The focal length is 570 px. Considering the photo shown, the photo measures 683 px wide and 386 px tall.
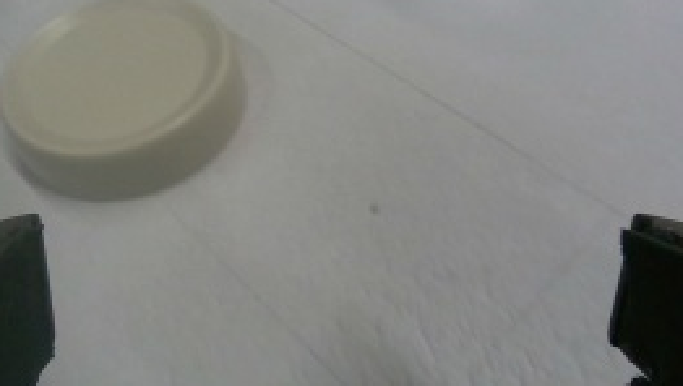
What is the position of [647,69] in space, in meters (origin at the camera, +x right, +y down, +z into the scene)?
(0.106, -0.043, 0.210)

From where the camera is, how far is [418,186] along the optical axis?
0.601ft

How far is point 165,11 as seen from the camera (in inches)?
8.05

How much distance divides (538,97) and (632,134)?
0.031 metres

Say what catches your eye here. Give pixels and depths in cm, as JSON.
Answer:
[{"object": "cream lid", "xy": [118, 95], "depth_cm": 18.3}, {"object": "white table", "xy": [457, 277], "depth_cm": 16.6}]

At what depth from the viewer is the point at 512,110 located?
20.0 cm

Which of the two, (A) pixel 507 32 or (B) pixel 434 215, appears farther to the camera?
(A) pixel 507 32

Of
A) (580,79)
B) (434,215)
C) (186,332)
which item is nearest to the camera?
(186,332)

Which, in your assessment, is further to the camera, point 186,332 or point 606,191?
point 606,191

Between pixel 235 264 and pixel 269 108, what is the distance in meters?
0.063

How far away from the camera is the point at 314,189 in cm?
18.3

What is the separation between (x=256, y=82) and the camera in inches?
8.27

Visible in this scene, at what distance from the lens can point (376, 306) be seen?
6.34 inches

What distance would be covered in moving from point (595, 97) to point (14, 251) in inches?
7.44

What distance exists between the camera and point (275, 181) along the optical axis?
18.5 centimetres

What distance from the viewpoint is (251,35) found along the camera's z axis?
0.737ft

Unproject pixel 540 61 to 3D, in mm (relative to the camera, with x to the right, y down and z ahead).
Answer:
(71, -47, 213)

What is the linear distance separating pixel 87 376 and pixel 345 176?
0.098 metres
